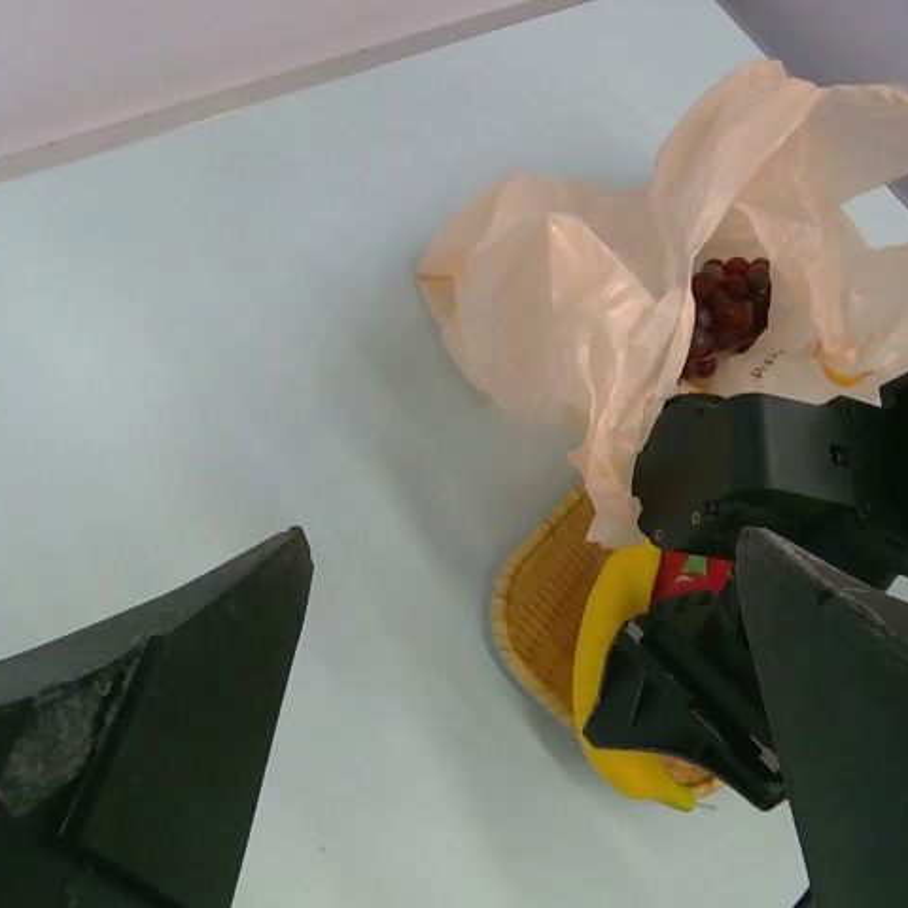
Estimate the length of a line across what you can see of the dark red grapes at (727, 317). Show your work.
Actual size ≈ 8.7 cm
Opposite edges: (722, 361), (736, 256)
Apparent size = sqrt((736 - 722)^2 + (361 - 256)^2) = 106 px
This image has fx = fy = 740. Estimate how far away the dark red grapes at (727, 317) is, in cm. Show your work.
Distance = focal length * actual size / apparent size = 740 * 8.7 / 106 = 60.7 cm
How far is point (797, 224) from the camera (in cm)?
48.7
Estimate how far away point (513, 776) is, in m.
0.450
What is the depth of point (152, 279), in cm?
50.6
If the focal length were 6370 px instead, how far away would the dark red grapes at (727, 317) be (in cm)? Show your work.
Distance = focal length * actual size / apparent size = 6370 * 8.7 / 106 = 522.8 cm
